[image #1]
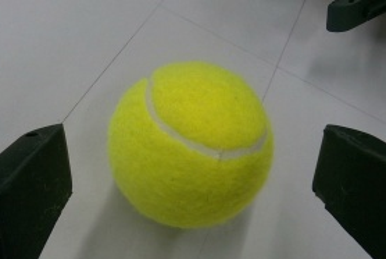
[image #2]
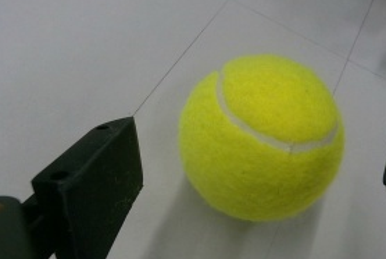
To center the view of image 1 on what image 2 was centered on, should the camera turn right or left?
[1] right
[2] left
[2] left
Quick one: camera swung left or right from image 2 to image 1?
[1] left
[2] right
[2] right
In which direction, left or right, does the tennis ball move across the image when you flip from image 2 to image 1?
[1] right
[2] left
[2] left
